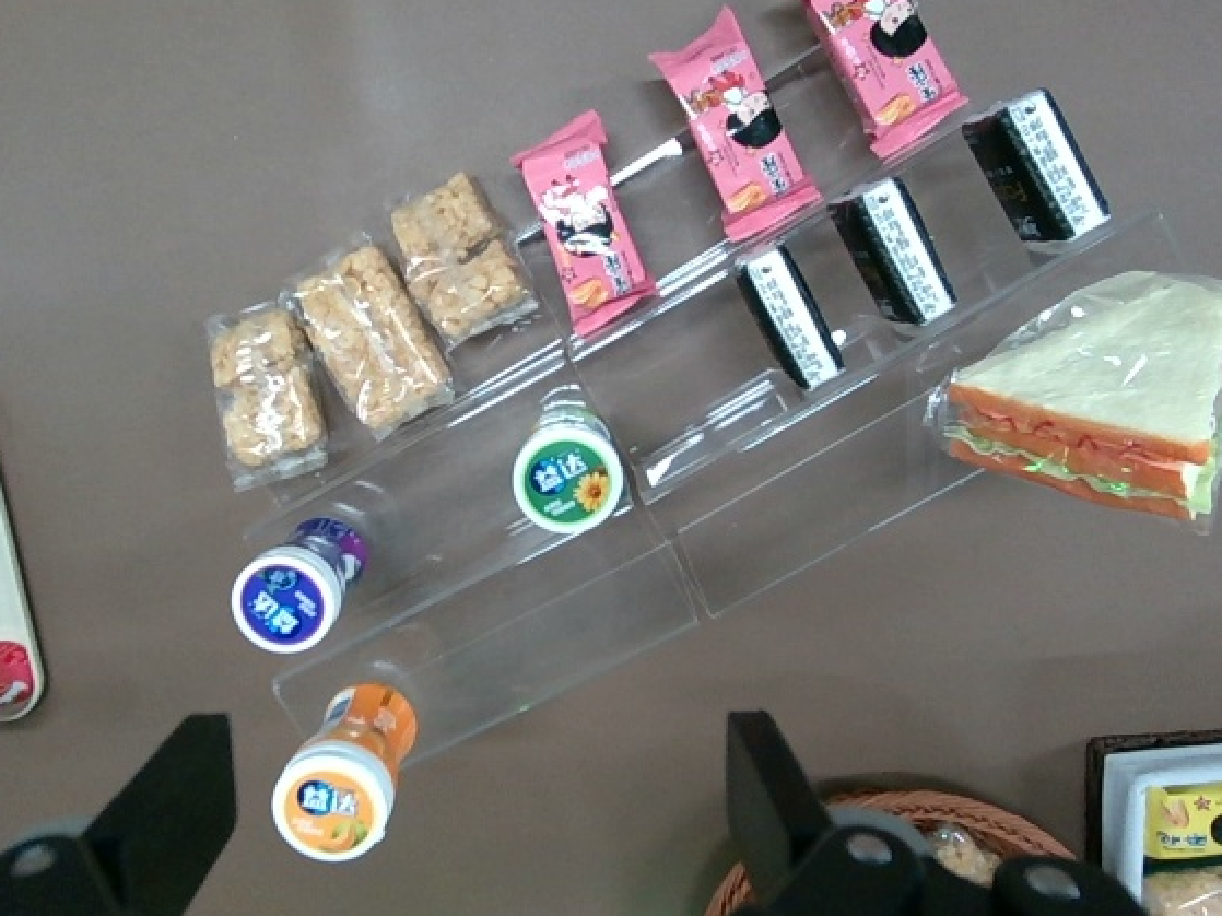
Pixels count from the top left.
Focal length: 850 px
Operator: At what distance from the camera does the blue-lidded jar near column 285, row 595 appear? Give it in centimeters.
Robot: Around 44.2 cm.
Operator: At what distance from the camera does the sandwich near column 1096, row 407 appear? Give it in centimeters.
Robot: Around 34.8 cm.
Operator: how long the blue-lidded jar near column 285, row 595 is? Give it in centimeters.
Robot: Probably 9.0 cm.
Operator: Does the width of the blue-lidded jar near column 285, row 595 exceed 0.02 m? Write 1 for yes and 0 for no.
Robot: 1
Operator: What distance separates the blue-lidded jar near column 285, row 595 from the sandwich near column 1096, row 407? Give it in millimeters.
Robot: roughly 390 mm
